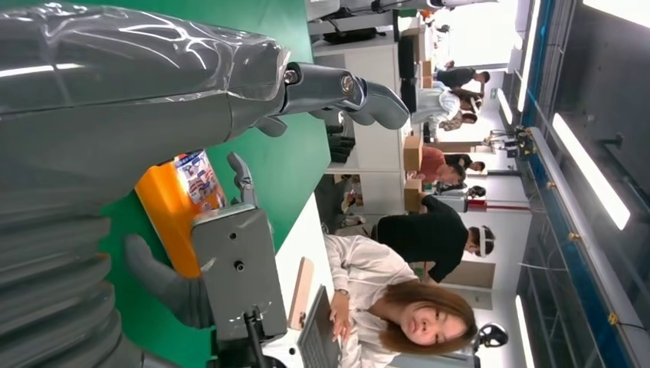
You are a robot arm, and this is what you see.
- What is the depth value of pixel 421,330?
- It's roughly 83.1 cm from the lens.
